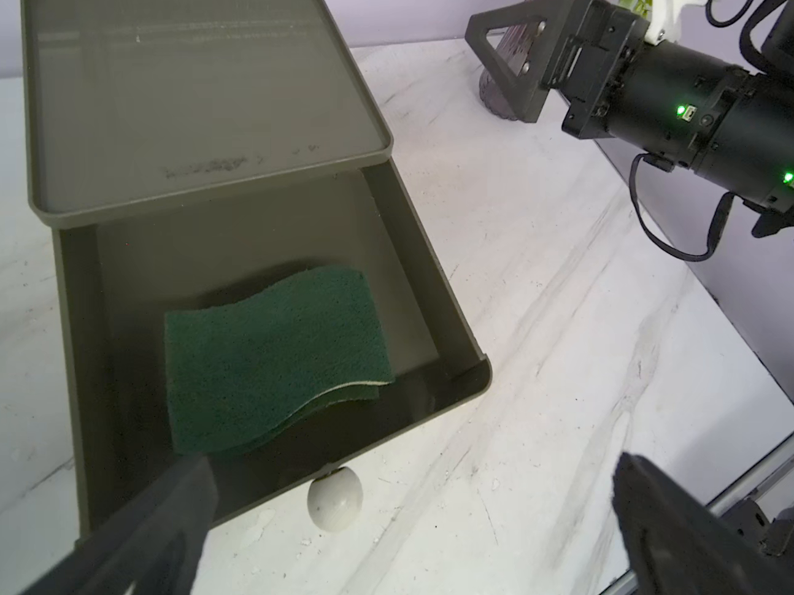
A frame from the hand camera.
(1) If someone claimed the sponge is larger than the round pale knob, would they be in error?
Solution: no
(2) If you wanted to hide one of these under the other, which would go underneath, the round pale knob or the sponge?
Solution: the round pale knob
